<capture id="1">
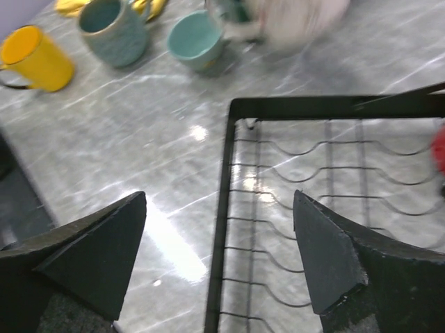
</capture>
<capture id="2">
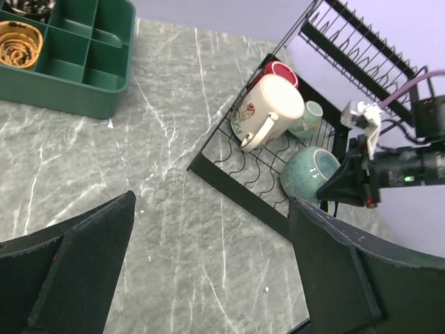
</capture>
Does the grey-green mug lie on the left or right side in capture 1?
left
